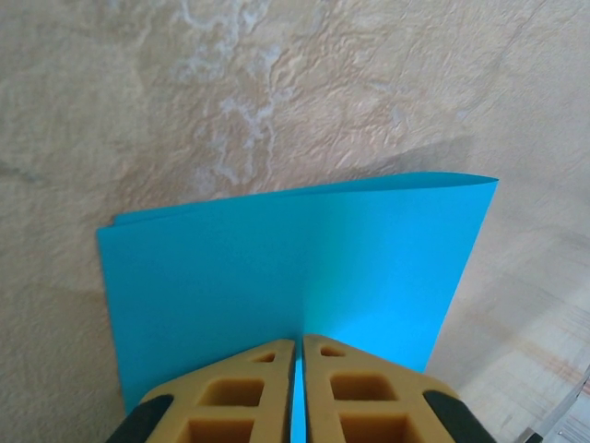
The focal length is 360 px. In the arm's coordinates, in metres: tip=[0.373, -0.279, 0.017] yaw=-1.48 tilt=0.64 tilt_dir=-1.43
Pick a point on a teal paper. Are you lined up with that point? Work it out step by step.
Teal paper: pixel (357, 262)
Going straight down, the gripper lands at: (294, 350)
Gap right in the picture ≈ 0.016 m
Gap up in the picture ≈ 0.024 m
Picture right, in the arm's axes = (cos(yaw), sin(yaw)) = (cos(-1.48), sin(-1.48)) = (0.091, -0.996)
Picture up, in the arm's axes = (-sin(yaw), cos(yaw)) = (0.996, 0.091)
Move = gap right × picture right + gap up × picture up = 0.016 × (0.091, -0.996) + 0.024 × (0.996, 0.091) = (0.025, -0.014) m
Target = tip + move = (0.373, -0.279) + (0.025, -0.014) = (0.398, -0.293) m
Length of the move = √(0.025² + (-0.014)²) = 0.029 m
Lined up (within 0.02 m)? 0.029 ≥ 0.02, so no
